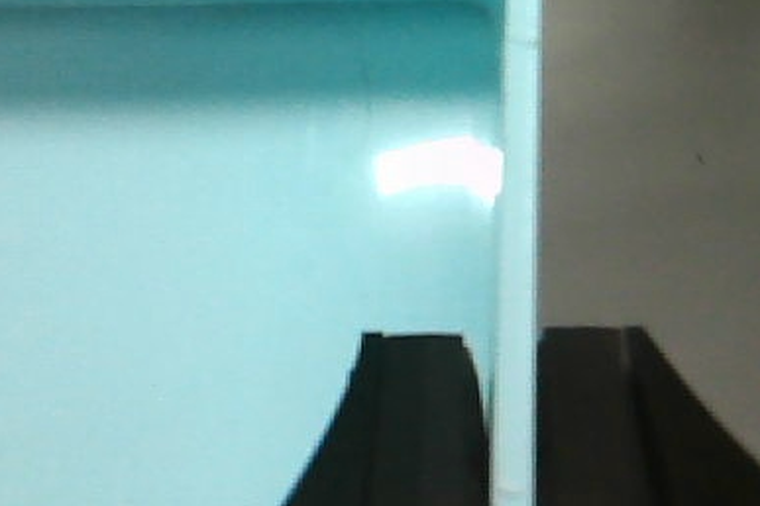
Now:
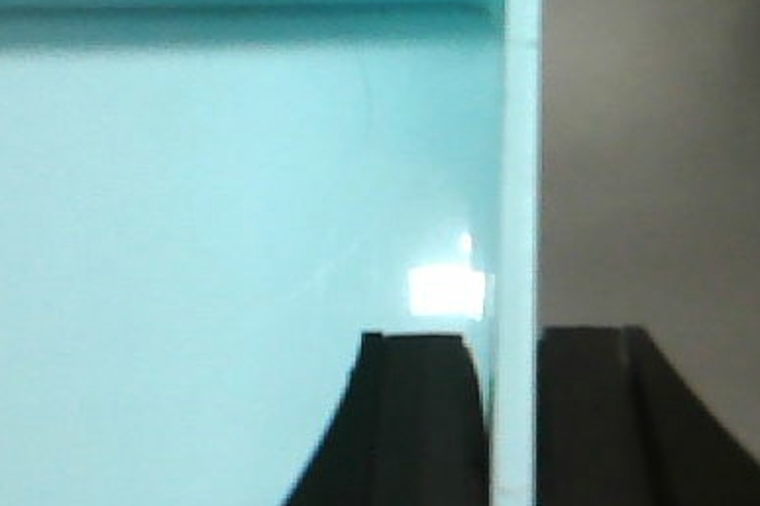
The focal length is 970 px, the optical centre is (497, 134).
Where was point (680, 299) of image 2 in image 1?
[660, 217]
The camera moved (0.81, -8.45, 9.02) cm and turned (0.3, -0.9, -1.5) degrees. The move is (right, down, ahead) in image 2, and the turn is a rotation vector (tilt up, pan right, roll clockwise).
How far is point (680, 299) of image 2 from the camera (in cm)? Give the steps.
In image 1: (660, 217)
Lens distortion: small
Corrected for the turn = (660, 217) rotated by (-0.3, 0.9, 1.5) degrees = (673, 227)
Parallax in y = 227 - 299 = -72 px
Pixels from centre = 227 - 134 = 93 px
Depth = (focal length * move down - pixels from centre * move ahead) / parallax = (970 * (-8.45) - 93 * 9.02) / (-72) = (-8196.5 - 838.86) / (-72) = -9035.36 / (-72) = 125.5 cm
